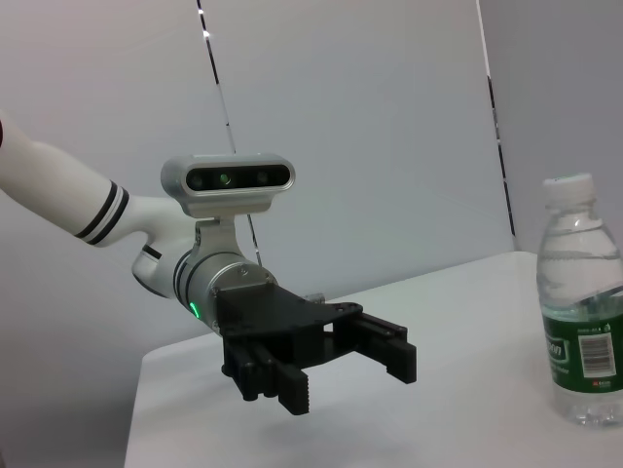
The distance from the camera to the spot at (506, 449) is 42.2 cm.
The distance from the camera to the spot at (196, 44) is 82.4 cm.
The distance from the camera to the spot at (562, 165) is 79.8 cm.
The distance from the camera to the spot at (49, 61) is 79.3 cm.
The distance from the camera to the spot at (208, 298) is 43.3 cm.
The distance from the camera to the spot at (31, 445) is 85.2 cm.
